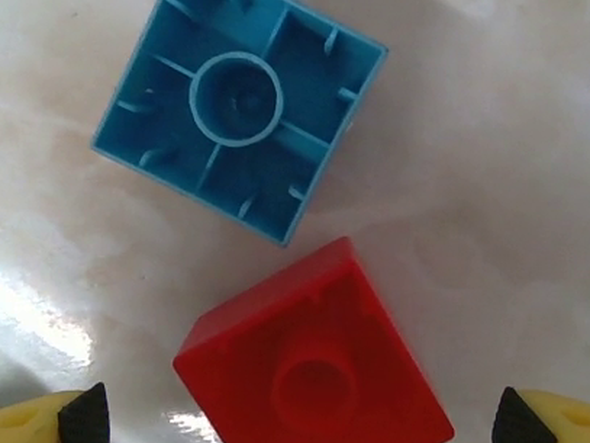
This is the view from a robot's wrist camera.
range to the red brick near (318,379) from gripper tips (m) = 0.01
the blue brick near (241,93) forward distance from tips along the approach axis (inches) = 1
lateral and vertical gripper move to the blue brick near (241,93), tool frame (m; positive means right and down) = [-0.01, -0.05]
